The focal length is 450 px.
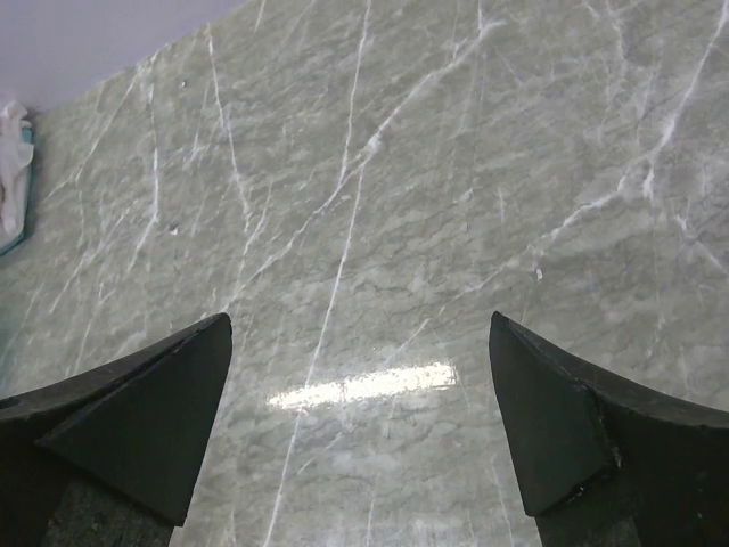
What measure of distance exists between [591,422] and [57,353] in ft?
1.86

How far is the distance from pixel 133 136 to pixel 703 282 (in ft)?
1.97

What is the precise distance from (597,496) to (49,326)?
23.51 inches

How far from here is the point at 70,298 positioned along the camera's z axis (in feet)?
1.68

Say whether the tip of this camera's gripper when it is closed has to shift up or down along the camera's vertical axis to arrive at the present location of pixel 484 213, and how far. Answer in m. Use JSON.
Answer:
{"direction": "up", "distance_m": 0.062}

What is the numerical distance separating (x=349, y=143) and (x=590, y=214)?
0.706ft

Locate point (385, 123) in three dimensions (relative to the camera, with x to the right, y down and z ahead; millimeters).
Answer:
(11, -131, 399)

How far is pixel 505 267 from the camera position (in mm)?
317

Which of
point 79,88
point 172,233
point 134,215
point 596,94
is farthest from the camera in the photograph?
point 79,88

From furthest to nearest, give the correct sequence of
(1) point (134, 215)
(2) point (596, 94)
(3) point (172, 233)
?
1. (1) point (134, 215)
2. (3) point (172, 233)
3. (2) point (596, 94)

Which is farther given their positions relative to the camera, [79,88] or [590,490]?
[79,88]

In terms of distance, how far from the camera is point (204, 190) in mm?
469

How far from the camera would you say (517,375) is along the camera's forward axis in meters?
0.12

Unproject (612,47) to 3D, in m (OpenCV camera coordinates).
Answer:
(0.179, -0.168, 0.333)

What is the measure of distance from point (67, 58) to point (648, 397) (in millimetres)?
760

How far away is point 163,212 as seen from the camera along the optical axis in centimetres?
48.6

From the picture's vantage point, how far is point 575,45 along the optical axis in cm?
34.6

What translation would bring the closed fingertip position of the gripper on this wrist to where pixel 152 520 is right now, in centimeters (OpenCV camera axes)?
(-4.3, 3.6, -5.2)

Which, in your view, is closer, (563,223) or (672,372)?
(672,372)

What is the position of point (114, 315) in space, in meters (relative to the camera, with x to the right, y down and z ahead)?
(-0.274, 0.046, 0.470)

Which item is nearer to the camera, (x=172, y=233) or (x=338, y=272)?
(x=338, y=272)

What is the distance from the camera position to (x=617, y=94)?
32.1 centimetres

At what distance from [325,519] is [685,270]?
28.8 cm

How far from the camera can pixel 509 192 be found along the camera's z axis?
0.33m

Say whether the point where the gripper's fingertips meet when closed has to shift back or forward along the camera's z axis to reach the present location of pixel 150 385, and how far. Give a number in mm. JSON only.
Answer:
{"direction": "back", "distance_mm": 53}

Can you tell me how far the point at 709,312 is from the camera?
0.26 metres

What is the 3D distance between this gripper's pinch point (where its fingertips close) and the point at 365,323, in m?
0.20
